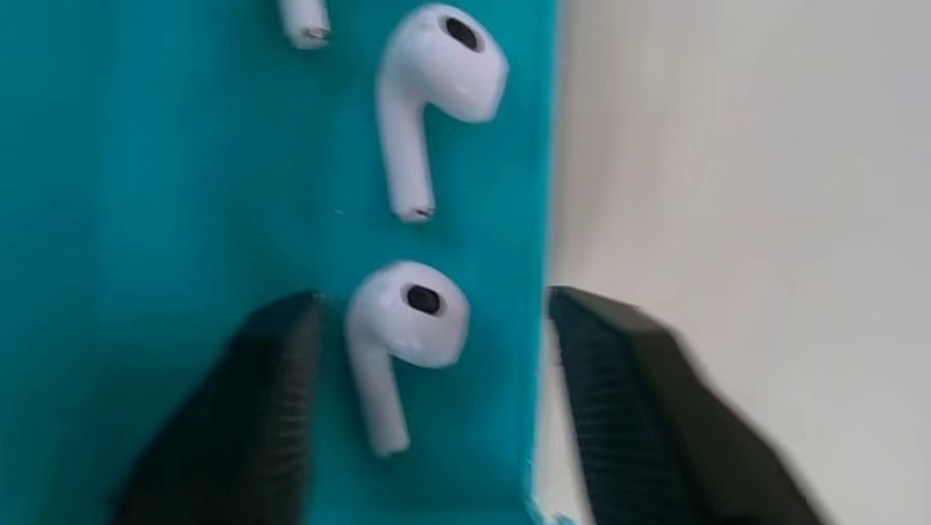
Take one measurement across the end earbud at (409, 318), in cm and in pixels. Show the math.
True size ≈ 2.5 cm
Opposite edges: (362, 402), (437, 271)
Size in pixels = sqrt((437 - 362)^2 + (402 - 271)^2) = 151 px
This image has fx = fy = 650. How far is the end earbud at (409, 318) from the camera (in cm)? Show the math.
Depth = focal length * true size / size in pixels = 650 * 2.5 / 151 = 10.8 cm
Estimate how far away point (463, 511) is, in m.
0.110
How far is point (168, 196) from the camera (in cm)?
10.2
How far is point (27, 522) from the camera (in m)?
0.076
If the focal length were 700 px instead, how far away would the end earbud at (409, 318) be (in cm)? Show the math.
Depth = focal length * true size / size in pixels = 700 * 2.5 / 151 = 11.6 cm
